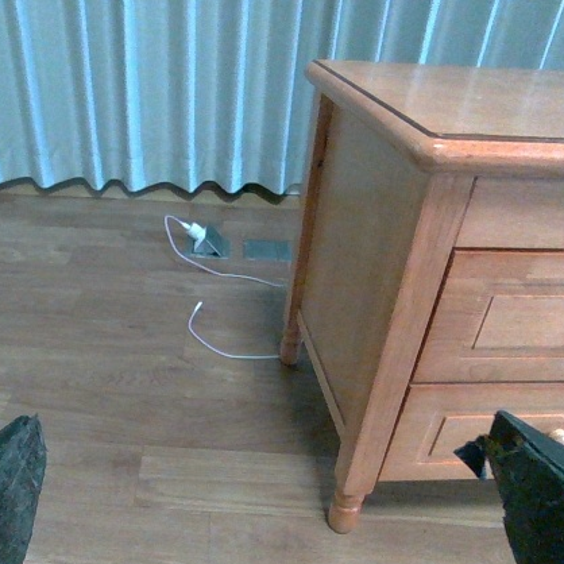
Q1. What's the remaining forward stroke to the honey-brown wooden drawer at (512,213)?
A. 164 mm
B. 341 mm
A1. B

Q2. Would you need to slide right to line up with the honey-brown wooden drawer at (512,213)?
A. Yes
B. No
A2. A

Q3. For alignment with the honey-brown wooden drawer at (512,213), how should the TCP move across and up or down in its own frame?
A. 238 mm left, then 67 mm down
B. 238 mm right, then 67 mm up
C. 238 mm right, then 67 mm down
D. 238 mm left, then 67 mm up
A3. C

